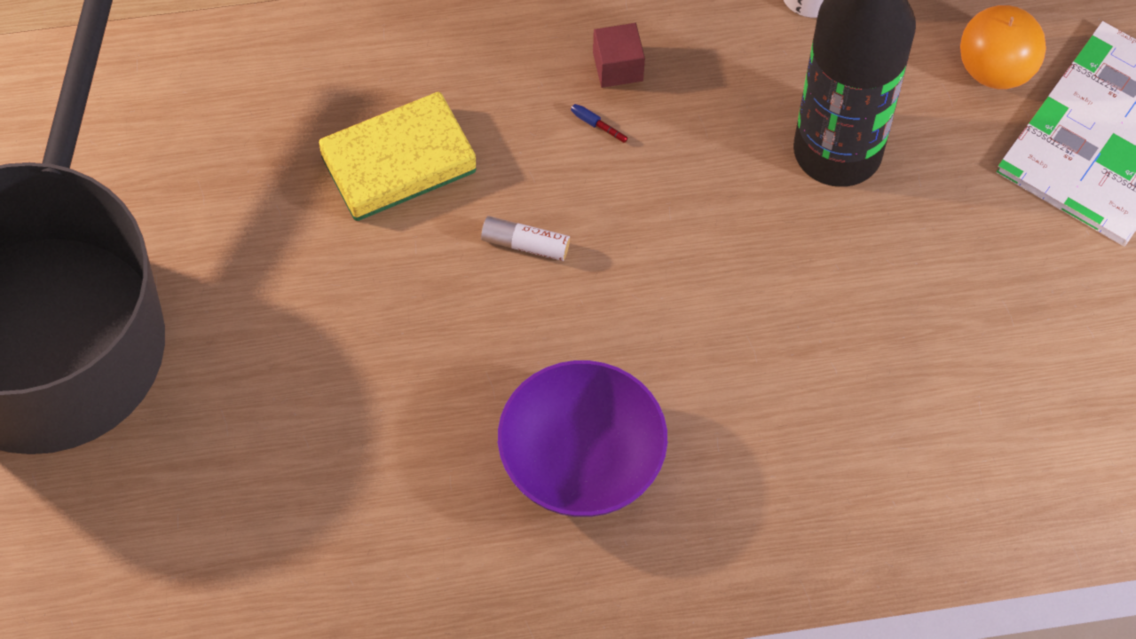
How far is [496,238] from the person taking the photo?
6.169 feet

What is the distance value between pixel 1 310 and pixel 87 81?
20.0 centimetres

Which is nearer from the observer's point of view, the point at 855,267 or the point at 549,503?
the point at 549,503

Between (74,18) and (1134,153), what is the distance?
134.7 centimetres

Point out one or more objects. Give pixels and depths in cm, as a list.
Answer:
- battery [524, 238]: 187.6 cm
- plug [596, 122]: 194.2 cm

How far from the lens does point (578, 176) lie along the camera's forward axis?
1926 mm

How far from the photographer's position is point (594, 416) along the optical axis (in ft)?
5.974

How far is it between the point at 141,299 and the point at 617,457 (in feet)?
1.266

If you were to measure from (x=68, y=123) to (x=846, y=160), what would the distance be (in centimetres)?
62.3

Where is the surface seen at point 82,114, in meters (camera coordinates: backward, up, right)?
(-1.813, 0.161, -0.382)

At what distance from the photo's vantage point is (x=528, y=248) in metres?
1.878

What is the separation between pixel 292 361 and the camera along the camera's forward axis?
184.4cm

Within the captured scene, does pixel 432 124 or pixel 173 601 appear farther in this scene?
pixel 432 124

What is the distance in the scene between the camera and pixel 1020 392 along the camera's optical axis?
1.840 meters

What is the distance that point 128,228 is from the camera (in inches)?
70.99

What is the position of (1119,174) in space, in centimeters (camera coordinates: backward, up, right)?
(-192.1, 12.1, 45.9)

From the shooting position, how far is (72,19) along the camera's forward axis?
107.62 inches
